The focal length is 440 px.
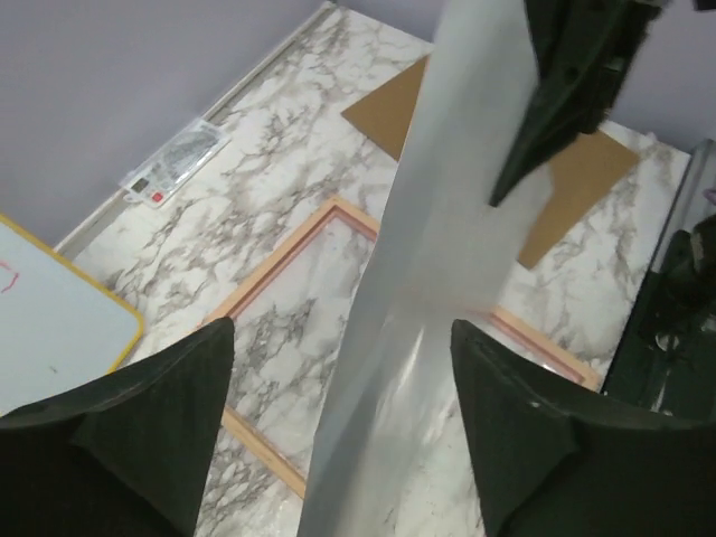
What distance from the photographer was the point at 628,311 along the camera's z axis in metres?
0.605

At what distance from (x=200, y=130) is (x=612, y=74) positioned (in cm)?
64.7

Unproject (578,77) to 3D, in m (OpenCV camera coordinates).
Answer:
(0.118, -0.106, 0.235)

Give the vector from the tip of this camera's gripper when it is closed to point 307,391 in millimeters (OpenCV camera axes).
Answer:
(-62, 128, 402)

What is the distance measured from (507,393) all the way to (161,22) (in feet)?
2.280

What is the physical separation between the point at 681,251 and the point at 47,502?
2.559 feet

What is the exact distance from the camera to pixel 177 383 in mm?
100

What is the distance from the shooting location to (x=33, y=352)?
47.6 cm

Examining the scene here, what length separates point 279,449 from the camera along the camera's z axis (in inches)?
20.50

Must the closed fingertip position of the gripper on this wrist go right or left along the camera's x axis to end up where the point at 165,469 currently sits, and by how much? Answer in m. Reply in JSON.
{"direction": "left", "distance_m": 0.036}

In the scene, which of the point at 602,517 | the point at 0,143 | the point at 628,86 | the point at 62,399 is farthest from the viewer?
the point at 628,86

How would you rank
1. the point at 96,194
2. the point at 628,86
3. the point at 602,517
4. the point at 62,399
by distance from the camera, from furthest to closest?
the point at 628,86 → the point at 96,194 → the point at 62,399 → the point at 602,517

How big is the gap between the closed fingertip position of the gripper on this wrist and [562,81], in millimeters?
195

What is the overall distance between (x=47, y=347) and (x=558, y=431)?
570mm

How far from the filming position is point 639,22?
227 mm

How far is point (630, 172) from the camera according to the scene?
28.04 inches

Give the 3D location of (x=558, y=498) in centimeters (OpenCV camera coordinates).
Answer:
(3.1, 3.5, 6.8)

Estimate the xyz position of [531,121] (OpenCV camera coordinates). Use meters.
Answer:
(0.099, -0.089, 0.253)

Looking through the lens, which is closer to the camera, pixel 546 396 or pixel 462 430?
pixel 546 396

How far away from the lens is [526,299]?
0.611m

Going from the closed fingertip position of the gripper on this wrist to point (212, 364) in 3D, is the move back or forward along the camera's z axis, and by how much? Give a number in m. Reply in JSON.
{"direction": "back", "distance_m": 0.027}

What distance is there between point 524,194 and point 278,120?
21.70 inches

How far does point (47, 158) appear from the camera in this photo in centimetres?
55.7

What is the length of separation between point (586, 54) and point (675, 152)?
2.151 feet

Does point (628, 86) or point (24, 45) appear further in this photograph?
point (628, 86)

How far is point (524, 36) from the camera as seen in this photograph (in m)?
0.234

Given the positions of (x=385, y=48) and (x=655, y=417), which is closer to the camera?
(x=655, y=417)
